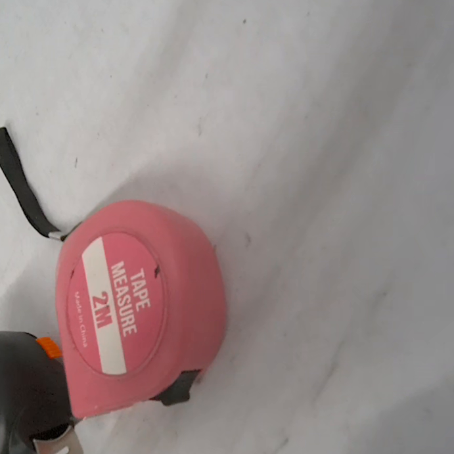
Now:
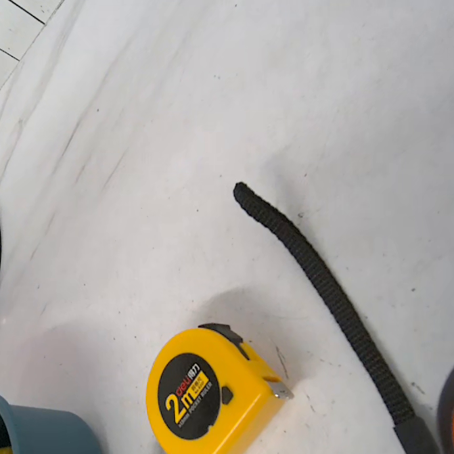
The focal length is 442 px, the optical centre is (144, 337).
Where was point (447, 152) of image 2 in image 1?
out of view
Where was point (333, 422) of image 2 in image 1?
out of view
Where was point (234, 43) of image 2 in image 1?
out of view
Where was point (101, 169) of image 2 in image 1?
out of view
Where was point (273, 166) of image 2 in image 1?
out of view
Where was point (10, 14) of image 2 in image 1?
out of view
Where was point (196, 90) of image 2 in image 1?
out of view
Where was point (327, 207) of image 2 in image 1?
out of view
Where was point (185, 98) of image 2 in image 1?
out of view
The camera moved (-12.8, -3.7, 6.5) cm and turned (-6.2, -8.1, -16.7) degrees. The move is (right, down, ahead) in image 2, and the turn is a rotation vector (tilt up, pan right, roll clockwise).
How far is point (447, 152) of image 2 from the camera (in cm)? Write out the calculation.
Match in image 1: out of view, so can't triangulate
Depth ≈ 15.2 cm
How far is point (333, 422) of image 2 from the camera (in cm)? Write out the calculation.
Match in image 1: out of view, so can't triangulate
Depth ≈ 17.2 cm
